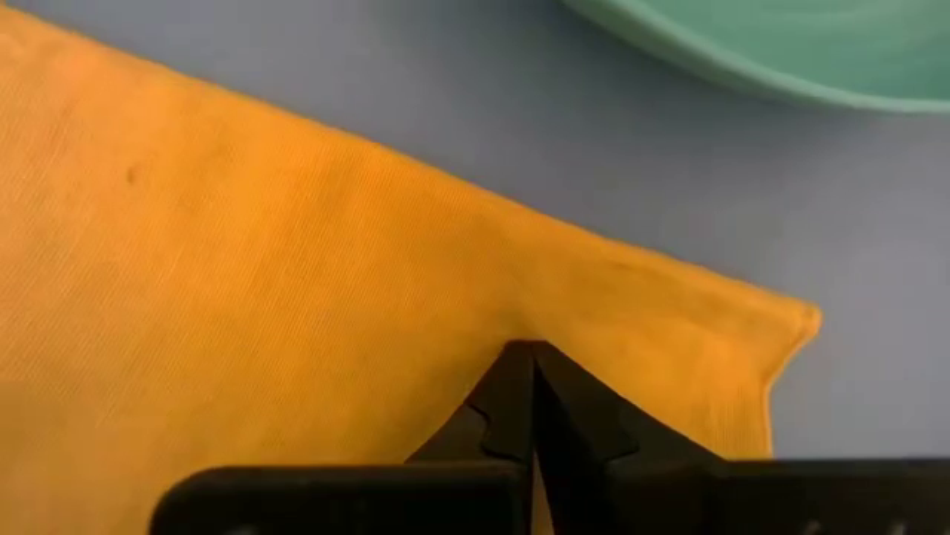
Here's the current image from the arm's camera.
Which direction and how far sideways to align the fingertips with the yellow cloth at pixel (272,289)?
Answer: 5.1 centimeters to the left
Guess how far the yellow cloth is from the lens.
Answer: 9.6 centimeters
